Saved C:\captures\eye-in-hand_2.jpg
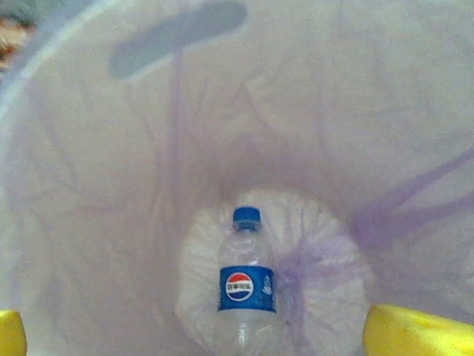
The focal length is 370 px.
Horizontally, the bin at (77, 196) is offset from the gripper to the left.
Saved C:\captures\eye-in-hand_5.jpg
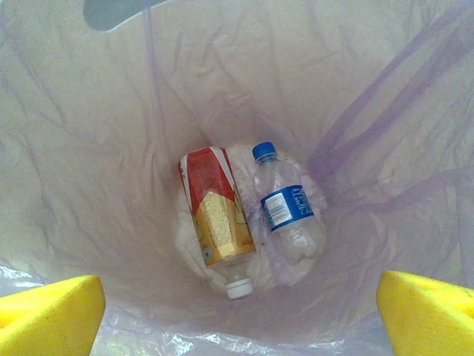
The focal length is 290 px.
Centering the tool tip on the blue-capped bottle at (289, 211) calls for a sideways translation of 6.0 centimetres right.
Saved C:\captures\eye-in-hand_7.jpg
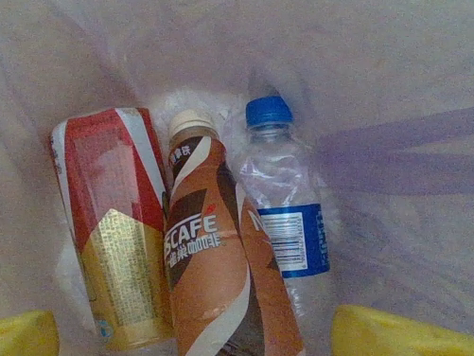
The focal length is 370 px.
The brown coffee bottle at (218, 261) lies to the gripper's right.
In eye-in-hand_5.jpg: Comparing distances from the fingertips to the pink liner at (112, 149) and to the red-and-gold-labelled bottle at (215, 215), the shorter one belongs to the pink liner.
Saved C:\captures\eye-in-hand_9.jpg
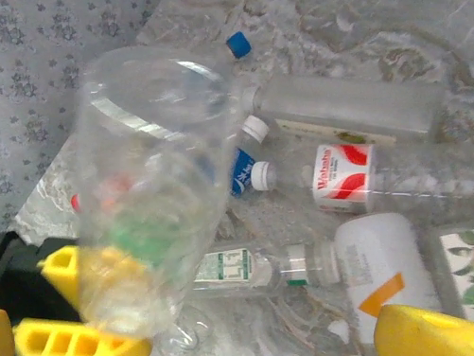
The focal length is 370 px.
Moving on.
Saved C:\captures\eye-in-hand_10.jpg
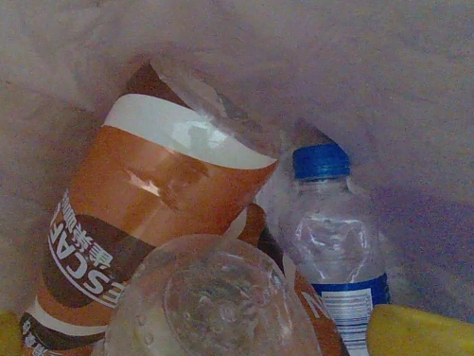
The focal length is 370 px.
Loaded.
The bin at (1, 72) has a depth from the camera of 9.7 centimetres.
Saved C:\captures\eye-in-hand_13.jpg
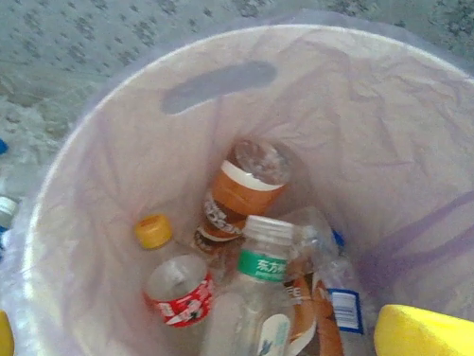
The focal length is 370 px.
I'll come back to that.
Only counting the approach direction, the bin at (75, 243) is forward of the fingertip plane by 12.1 centimetres.
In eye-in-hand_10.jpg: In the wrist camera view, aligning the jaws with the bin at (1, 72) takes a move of 5.1 centimetres left and 5.8 centimetres up.
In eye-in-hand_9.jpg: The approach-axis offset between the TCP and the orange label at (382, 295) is 15.4 centimetres.
